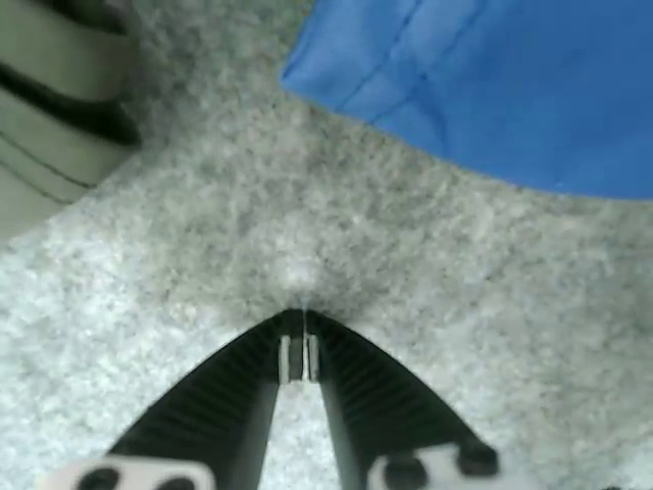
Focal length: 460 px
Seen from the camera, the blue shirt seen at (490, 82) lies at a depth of 0.095 meters.
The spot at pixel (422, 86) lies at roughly 0.095 meters from the camera.
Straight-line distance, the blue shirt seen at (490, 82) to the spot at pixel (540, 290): 0.058 meters.
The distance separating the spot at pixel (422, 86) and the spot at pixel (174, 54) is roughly 0.049 meters.
